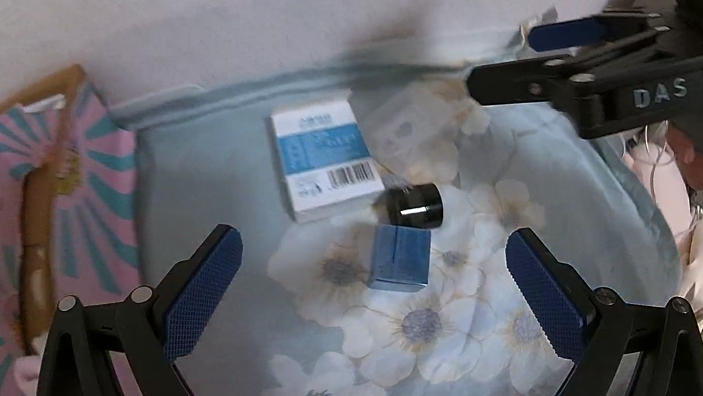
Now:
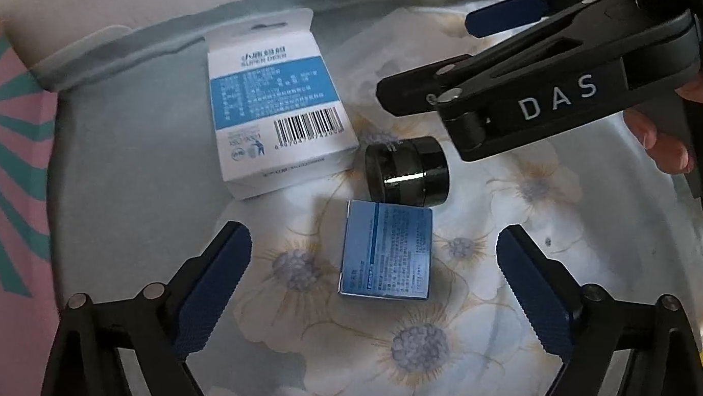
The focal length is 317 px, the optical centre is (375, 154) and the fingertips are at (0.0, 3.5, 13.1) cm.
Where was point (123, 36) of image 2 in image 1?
[196, 94]
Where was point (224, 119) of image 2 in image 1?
[291, 167]
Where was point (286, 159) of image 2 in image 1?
[336, 197]
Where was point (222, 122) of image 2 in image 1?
[290, 170]
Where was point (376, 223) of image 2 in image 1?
[396, 239]
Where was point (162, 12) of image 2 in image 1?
[227, 75]
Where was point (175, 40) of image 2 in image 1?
[239, 98]
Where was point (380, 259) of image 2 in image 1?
[397, 264]
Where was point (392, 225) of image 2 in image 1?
[405, 240]
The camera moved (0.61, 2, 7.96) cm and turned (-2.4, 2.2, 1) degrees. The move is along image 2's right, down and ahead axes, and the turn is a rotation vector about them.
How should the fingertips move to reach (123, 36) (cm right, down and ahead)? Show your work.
In image 1: (196, 94)
Lens distortion: too large to triangulate
Depth ≈ 15.8 cm
Right of the camera ≈ -17.7 cm
Down from the camera ≈ -8.3 cm
From the fingertips = (right, down, depth) − fingertips = (-17.7, -8.3, 15.8) − (0.0, 3.5, 13.1) = (-17.7, -11.8, 2.7) cm
If I closed now, would that point be between the fingertips? no
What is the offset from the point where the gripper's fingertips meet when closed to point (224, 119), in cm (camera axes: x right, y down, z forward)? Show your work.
In image 1: (291, 167)
Lens distortion: too large to triangulate
Depth ≈ 16.5 cm
Right of the camera ≈ -8.6 cm
Down from the camera ≈ -2.0 cm
From the fingertips = (right, down, depth) − fingertips = (-8.6, -2.0, 16.5) − (0.0, 3.5, 13.1) = (-8.6, -5.5, 3.4) cm
If I closed now, would that point be between the fingertips? no
